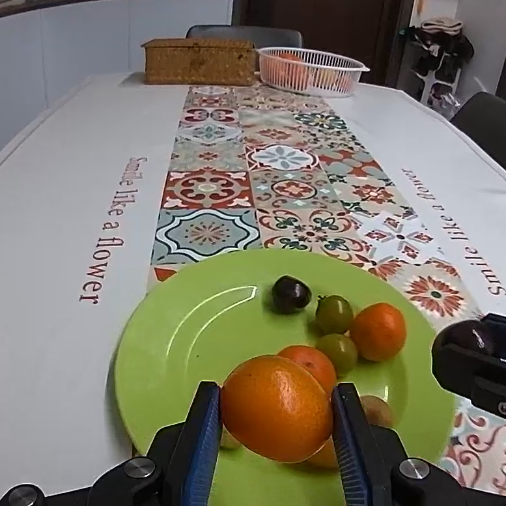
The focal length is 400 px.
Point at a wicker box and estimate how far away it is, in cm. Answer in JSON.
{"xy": [174, 59], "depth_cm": 76.8}
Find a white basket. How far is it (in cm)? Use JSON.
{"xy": [289, 68], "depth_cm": 79.6}
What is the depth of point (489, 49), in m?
1.523
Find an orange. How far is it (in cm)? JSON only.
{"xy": [275, 406], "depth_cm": 10.5}
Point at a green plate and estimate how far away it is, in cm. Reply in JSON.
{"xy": [206, 318], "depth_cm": 28.1}
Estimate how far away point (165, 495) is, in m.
0.074
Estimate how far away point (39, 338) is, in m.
0.259
